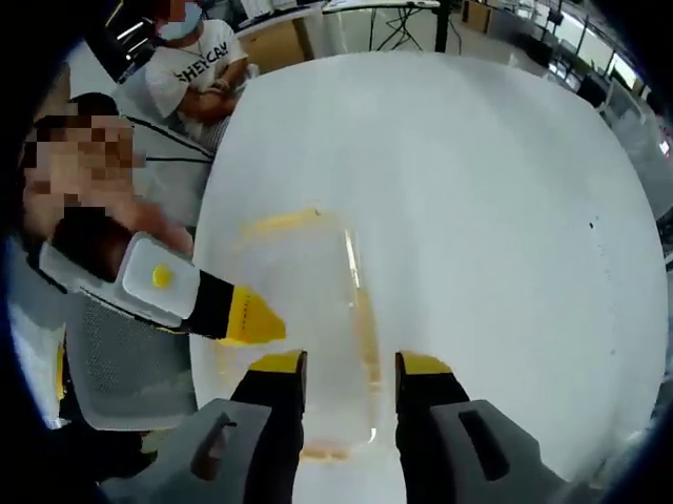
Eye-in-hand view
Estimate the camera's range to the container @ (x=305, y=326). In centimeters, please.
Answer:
20.6 cm.
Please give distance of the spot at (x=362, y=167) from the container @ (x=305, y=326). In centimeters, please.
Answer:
18.8 cm.
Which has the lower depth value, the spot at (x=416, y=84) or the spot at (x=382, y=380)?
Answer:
The spot at (x=382, y=380).
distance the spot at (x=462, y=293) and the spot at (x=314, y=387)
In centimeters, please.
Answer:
16.9 cm.
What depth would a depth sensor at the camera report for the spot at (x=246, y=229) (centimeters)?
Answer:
25.0 cm.
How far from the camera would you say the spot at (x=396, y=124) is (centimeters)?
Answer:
26.7 cm.
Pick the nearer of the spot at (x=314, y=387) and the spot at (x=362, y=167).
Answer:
The spot at (x=314, y=387).
